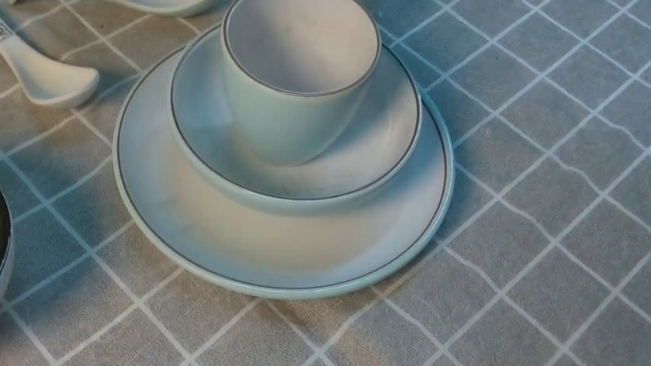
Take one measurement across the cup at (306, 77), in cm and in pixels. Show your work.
True size: about 6.8 cm
Edges: (221, 40), (360, 101)
Size in the image = sqrt((360 - 221)^2 + (101 - 40)^2) = 152 px
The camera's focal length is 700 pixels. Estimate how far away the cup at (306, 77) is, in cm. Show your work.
Distance from the camera = focal length * true size / size in the image = 700 * 6.8 / 152 = 31.3 cm
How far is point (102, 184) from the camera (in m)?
0.377
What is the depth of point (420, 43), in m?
0.450
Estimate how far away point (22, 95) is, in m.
0.404
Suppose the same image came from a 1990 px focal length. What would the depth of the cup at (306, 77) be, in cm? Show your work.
Distance from the camera = focal length * true size / size in the image = 1990 * 6.8 / 152 = 89.0 cm
